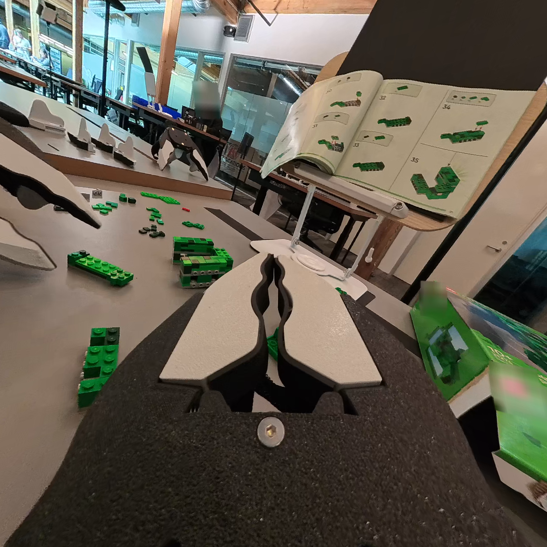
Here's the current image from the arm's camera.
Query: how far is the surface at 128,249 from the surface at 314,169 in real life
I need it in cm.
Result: about 31.5 cm
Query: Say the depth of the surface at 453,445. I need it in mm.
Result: about 51 mm
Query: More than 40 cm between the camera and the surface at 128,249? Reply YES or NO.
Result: NO
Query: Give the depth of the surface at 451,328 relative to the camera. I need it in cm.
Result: about 28.3 cm
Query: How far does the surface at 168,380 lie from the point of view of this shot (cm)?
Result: about 6.3 cm
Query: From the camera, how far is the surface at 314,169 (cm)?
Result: about 39.8 cm
